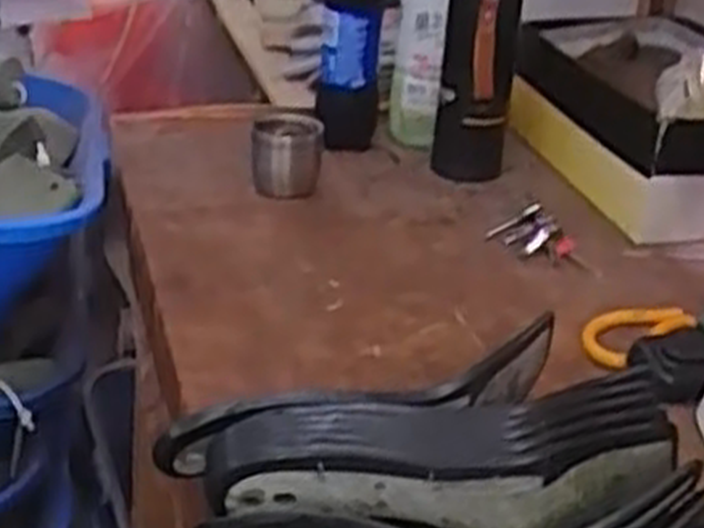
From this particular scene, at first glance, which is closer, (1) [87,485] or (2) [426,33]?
(2) [426,33]

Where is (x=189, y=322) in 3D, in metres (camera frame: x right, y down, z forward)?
(-0.114, 0.041, 0.812)

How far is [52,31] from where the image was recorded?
5.836ft

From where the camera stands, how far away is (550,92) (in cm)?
113.2

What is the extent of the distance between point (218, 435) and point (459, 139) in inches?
20.54

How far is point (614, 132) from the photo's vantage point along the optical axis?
1120 millimetres

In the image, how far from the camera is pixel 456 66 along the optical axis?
1049mm

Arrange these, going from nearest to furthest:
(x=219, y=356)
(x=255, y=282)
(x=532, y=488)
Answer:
1. (x=532, y=488)
2. (x=219, y=356)
3. (x=255, y=282)

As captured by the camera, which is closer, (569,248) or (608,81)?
(569,248)

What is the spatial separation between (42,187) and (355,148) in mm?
303

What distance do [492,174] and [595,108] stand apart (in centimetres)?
13.4

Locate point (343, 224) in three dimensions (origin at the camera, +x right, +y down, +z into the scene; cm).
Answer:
(-0.7, -3.3, 96.9)

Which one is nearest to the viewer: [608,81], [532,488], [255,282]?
[532,488]

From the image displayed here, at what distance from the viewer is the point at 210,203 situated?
1006 mm

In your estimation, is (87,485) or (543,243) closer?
(543,243)

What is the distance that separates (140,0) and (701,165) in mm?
957

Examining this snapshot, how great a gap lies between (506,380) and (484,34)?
0.42 meters

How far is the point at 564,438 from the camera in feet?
1.87

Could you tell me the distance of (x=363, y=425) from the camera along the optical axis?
1.959 feet

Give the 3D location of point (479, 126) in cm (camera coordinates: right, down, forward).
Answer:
(11.6, -12.6, 105.4)

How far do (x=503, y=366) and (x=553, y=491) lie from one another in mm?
98

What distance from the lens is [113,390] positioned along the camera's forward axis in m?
1.58

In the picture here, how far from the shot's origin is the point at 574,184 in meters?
1.04
